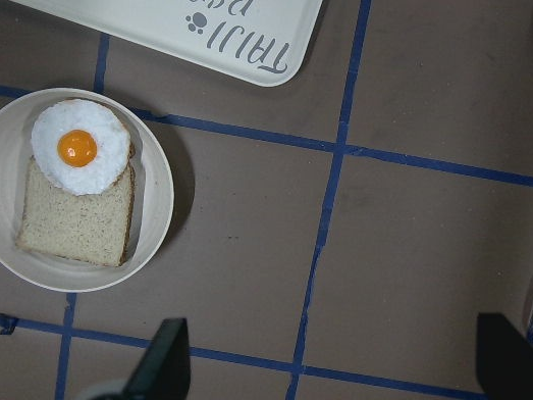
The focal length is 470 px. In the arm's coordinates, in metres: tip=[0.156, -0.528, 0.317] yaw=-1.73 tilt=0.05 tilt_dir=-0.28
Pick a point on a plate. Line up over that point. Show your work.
Plate: pixel (1, 154)
Spot straight below the gripper: (305, 193)
Offset right in the picture ≈ -0.298 m
Offset up in the picture ≈ 0.046 m
Picture right, in the arm's axes = (cos(yaw), sin(yaw)) = (cos(-1.73), sin(-1.73)) = (-0.159, -0.987)
Picture up, in the arm's axes = (-sin(yaw), cos(yaw)) = (0.987, -0.159)
Move = offset right × picture right + offset up × picture up = -0.298 × (-0.159, -0.987) + 0.046 × (0.987, -0.159) = (0.093, 0.287) m
Goal = tip + move = (0.156, -0.528) + (0.093, 0.287) = (0.249, -0.241) m
Length of the move = √(0.093² + 0.287²) = 0.302 m
Lined up to begin with (within 0.02 m)? 0.302 ≥ 0.02, so no
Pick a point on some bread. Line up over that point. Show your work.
Bread: pixel (85, 229)
Spot straight below the gripper: (305, 193)
Offset right in the picture ≈ -0.218 m
Offset up in the picture ≈ -0.028 m
Picture right, in the arm's axes = (cos(yaw), sin(yaw)) = (cos(-1.73), sin(-1.73)) = (-0.159, -0.987)
Picture up, in the arm's axes = (-sin(yaw), cos(yaw)) = (0.987, -0.159)
Move = offset right × picture right + offset up × picture up = -0.218 × (-0.159, -0.987) + (-0.028) × (0.987, -0.159) = (0.007, 0.220) m
Goal = tip + move = (0.156, -0.528) + (0.007, 0.220) = (0.163, -0.308) m
Length of the move = √(0.007² + 0.220²) = 0.220 m
Lined up to begin with (within 0.02 m)? 0.220 ≥ 0.02, so no
